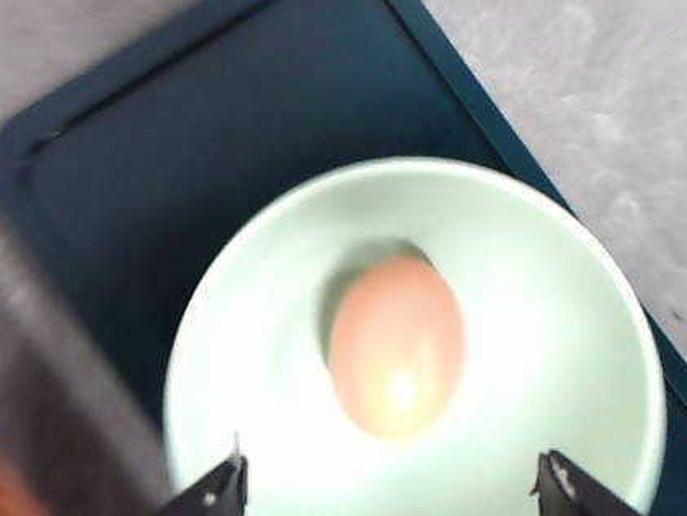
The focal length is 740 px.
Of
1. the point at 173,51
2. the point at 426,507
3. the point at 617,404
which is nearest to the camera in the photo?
the point at 617,404

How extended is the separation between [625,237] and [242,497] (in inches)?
7.92

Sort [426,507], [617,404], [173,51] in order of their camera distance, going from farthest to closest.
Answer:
[173,51] → [426,507] → [617,404]

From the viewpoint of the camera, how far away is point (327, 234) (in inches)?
9.06

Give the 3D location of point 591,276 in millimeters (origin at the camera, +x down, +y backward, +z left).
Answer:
(6, -217, -74)

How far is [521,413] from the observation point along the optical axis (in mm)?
246

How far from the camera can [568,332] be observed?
0.764ft

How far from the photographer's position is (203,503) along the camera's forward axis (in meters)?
0.11

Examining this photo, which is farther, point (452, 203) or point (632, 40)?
point (632, 40)

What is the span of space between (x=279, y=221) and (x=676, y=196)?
0.513 feet

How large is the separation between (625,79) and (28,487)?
25.7cm

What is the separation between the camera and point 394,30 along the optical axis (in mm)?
278

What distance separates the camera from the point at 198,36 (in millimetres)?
272

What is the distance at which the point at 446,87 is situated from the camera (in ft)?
0.90

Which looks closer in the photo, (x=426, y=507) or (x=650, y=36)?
(x=426, y=507)

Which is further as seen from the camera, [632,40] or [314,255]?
[632,40]

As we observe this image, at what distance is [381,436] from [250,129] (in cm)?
11.8

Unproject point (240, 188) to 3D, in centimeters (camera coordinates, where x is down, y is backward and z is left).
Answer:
(-2.4, -26.8, 3.6)

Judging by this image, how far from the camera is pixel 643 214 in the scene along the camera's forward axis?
0.896ft

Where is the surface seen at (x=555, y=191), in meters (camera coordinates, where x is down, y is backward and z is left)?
(-0.024, -0.268, -0.077)

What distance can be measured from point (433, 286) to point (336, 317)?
1.32 inches

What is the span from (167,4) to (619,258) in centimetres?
19.0

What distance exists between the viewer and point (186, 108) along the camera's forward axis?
27.1 centimetres
